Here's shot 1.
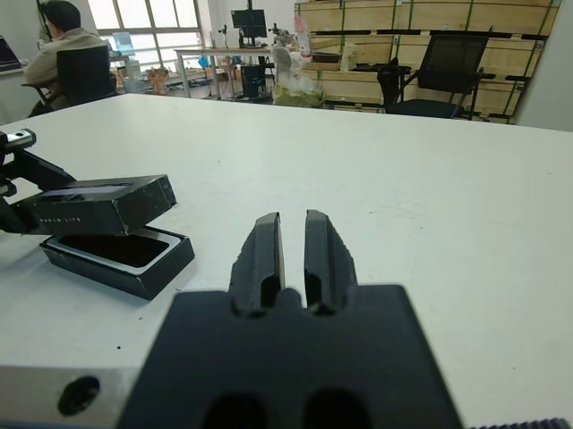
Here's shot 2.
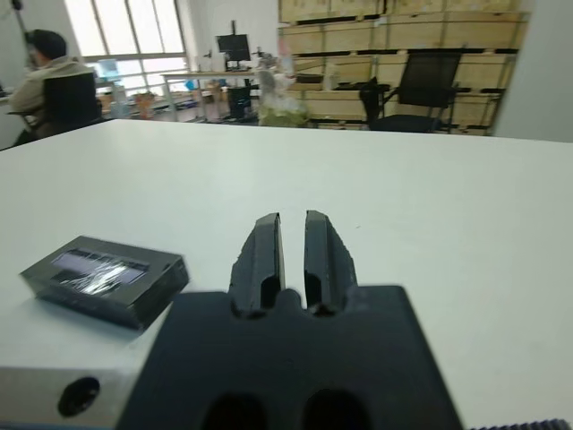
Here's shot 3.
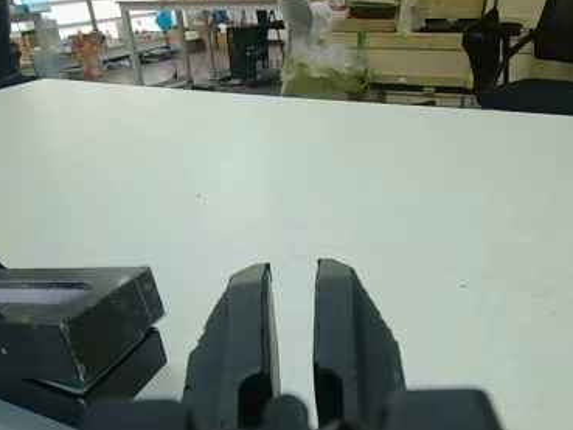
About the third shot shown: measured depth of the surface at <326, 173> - 0.4m
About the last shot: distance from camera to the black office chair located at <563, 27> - 2.0m
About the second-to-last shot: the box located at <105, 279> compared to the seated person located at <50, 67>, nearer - the box
